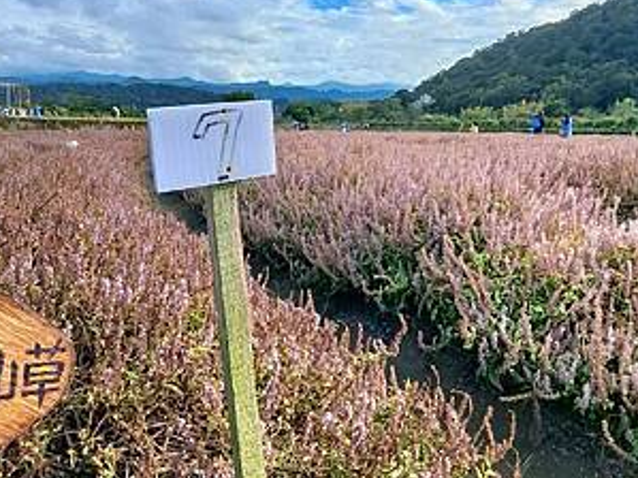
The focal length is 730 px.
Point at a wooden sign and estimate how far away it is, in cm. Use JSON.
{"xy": [220, 169], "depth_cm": 118.6}
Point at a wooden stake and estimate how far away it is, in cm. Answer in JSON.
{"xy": [240, 368], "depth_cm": 123.0}
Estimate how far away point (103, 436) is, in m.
1.41
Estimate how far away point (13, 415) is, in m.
1.01
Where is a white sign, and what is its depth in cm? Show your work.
Location: (210, 144)
Opposite edges: (152, 152), (272, 137)
Size in the image = √((272 - 152)² + (152 - 137)²) = 121 px
Physical size ≈ 19.3 cm
Distance = focal length × physical size / size in the image = 730 × 19.3 / 121 = 116.4 cm
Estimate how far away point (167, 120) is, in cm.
112.9
